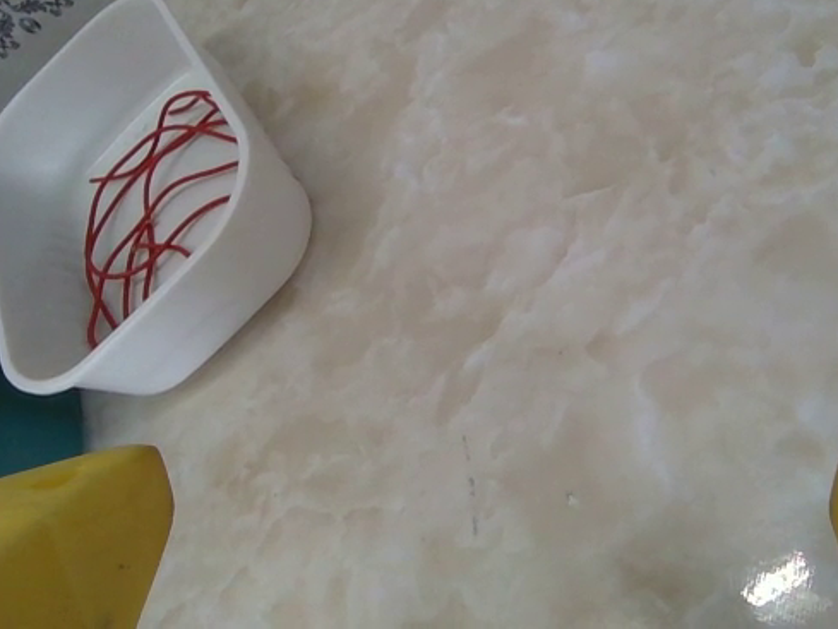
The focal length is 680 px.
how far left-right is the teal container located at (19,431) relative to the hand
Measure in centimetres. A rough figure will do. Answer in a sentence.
Compared with the fingertips, the teal container located at (19,431) sits off to the side by 23 centimetres left.
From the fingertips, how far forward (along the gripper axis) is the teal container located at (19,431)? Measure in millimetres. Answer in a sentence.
Moving straight along its axis, the tool tip reaches the level of the teal container located at (19,431) after 179 millimetres.
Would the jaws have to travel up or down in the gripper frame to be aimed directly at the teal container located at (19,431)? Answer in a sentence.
For pointing at the teal container located at (19,431), the required vertical shift in the gripper's frame is down.
